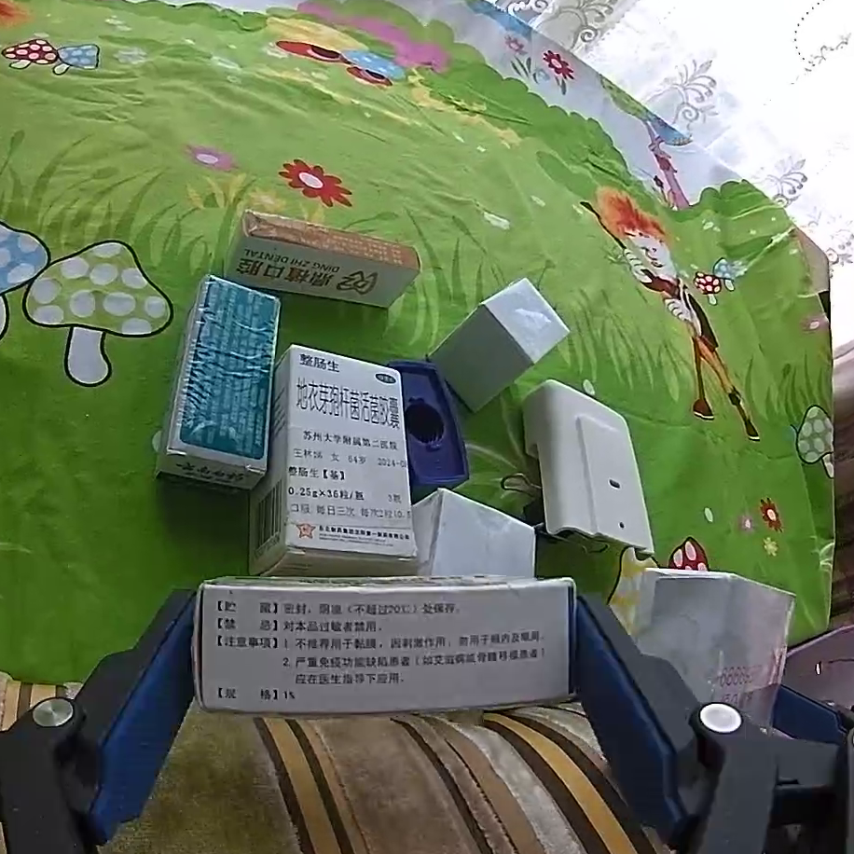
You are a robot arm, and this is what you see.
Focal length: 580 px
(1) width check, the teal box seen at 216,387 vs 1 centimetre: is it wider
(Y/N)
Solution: Y.
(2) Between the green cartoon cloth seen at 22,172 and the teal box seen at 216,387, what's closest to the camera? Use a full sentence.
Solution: For the green cartoon cloth seen at 22,172 versus the teal box seen at 216,387, closer to the camera is the teal box.
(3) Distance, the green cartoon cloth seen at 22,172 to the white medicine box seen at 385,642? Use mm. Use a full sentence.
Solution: As the crow flies, the green cartoon cloth seen at 22,172 to the white medicine box seen at 385,642 is 249 millimetres.
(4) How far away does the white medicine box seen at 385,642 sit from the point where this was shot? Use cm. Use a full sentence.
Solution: From where the picture was taken, the white medicine box seen at 385,642 is about 9.9 centimetres away.
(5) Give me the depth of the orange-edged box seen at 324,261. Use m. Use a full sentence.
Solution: The orange-edged box seen at 324,261 has a depth from the camera of 0.225 metres.
